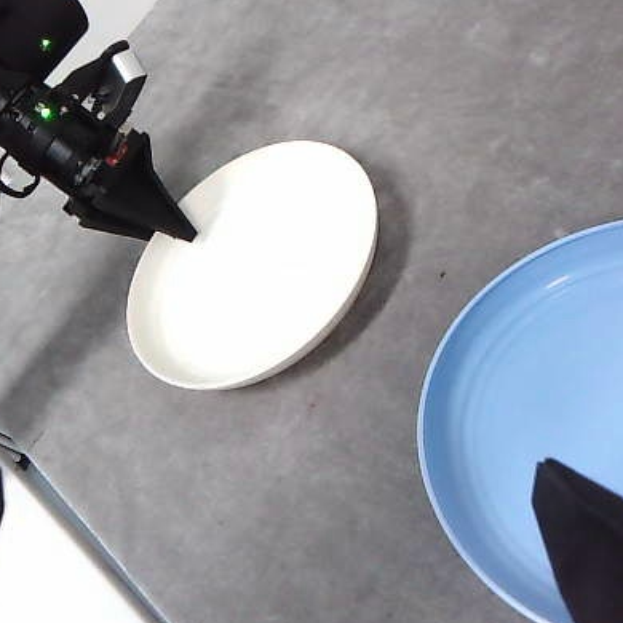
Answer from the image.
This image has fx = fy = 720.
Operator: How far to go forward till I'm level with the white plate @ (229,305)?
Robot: 36.0 cm.
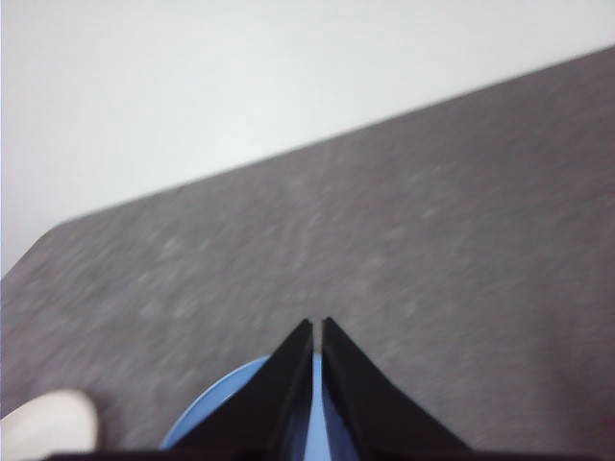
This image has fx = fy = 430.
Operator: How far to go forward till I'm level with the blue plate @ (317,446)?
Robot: 14.4 cm.
